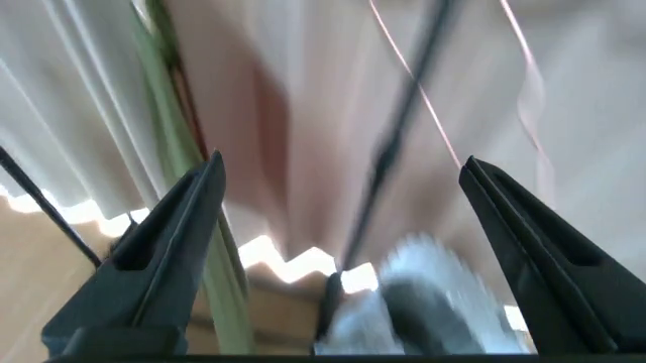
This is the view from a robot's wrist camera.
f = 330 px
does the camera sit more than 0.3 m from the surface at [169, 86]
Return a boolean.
True
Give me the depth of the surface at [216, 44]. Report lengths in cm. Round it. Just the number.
54
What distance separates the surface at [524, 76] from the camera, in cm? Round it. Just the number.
52
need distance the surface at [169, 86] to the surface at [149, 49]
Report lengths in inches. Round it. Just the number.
3
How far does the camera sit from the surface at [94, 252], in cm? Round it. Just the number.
104
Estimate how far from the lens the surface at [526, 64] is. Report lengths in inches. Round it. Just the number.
20
